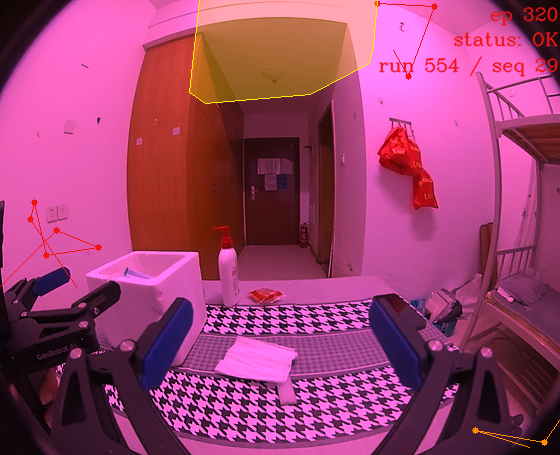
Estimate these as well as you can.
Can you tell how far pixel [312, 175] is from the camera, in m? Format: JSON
{"result_m": 3.34}
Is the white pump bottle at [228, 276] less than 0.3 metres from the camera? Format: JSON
{"result": false}
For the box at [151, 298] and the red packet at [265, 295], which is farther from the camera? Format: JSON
{"result": "red packet"}
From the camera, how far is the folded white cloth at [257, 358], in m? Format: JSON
{"result_m": 0.31}
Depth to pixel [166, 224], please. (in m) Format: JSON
{"result_m": 1.48}
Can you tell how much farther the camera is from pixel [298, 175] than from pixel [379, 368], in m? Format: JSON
{"result_m": 3.55}
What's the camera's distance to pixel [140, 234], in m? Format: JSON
{"result_m": 1.49}
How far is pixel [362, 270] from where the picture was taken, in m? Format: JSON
{"result_m": 1.44}
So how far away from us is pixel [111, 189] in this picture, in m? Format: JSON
{"result_m": 1.21}
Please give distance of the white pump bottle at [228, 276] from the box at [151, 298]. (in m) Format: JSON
{"result_m": 0.24}
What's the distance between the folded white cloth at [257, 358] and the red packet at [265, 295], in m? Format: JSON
{"result_m": 0.22}
